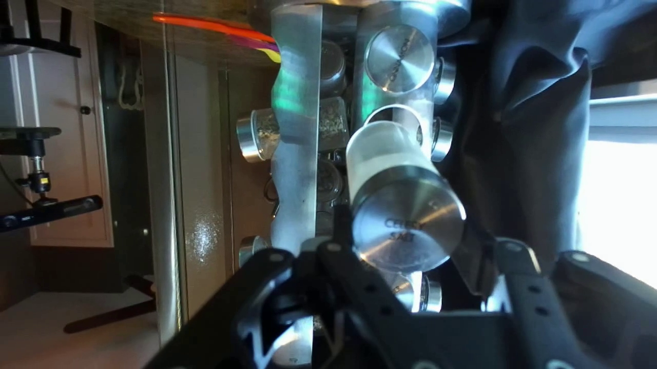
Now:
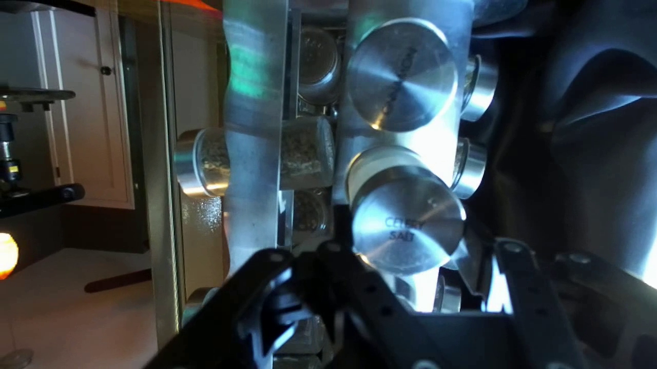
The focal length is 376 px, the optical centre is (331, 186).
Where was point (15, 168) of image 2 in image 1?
[45, 180]
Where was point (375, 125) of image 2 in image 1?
[385, 88]
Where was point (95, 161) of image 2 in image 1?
hidden
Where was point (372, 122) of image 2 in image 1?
[383, 86]
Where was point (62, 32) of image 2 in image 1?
[41, 73]
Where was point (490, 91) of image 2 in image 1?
[452, 81]
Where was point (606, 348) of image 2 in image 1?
on the gripper
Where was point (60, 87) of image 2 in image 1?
[40, 126]
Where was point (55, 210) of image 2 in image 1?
[28, 253]
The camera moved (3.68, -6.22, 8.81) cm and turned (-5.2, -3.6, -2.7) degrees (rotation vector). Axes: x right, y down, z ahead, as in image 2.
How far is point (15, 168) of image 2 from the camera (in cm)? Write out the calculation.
Match in image 1: (45, 180)
Lens distortion: small
Without the rotation = (45, 180) rotated by (5.2, 3.6, 2.7) degrees = (80, 134)
Shift in x = 80 − 15 = 65 px
Pixels from centre = 80 − 331 = -251 px
Depth = (focal length × move right − pixels from centre × move ahead) ÷ shift = (376 × 3.68 − (-251) × 8.81) ÷ 65 = (1383.68 − (-2211.31)) ÷ 65 = 3594.99 ÷ 65 = 55.3 cm
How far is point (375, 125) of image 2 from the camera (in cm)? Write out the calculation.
Match in image 1: (385, 88)
Lens distortion: small
Without the rotation = (385, 88) rotated by (5.2, 3.6, 2.7) degrees = (417, 53)
Shift in y = 53 − 125 = -72 px
Pixels from centre = 53 − 186 = -133 px
Depth = (focal length × move down − pixels from centre × move ahead) ÷ shift = (376 × (-6.22) − (-133) × 8.81) ÷ (-72) = (-2338.72 − (-1171.73)) ÷ (-72) = -1166.99 ÷ (-72) = 16.2 cm
